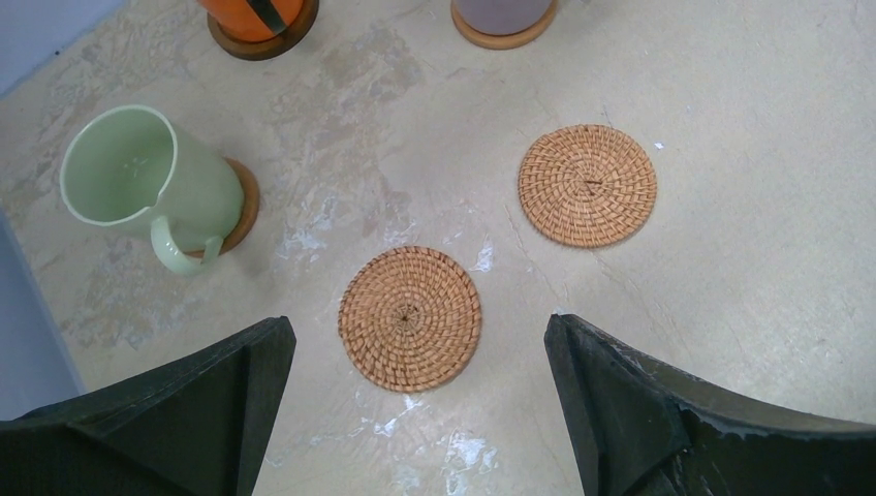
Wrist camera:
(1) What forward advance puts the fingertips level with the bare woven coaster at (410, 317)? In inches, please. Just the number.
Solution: 4.1
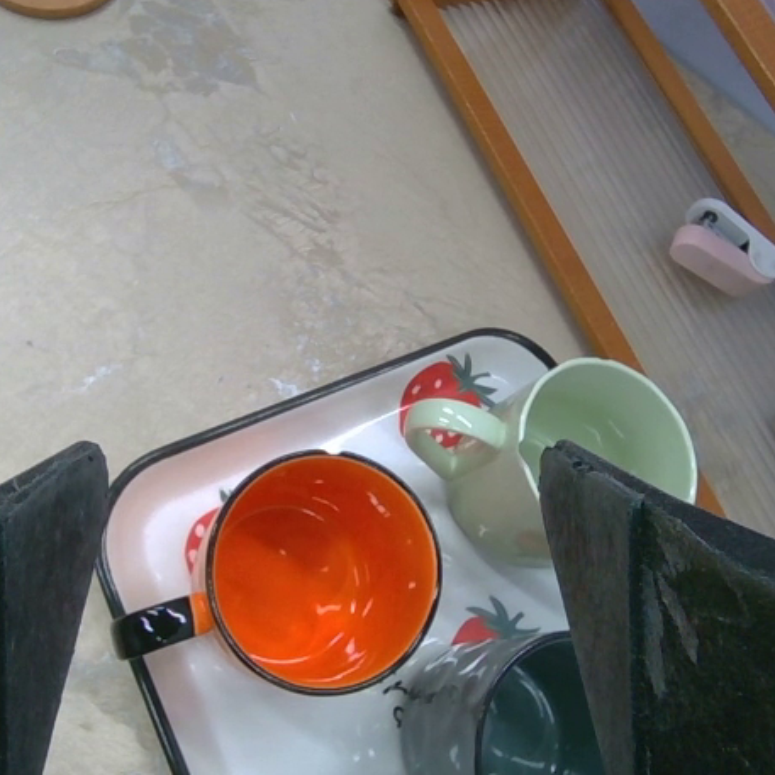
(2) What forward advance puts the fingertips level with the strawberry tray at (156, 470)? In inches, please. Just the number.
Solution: 3.8
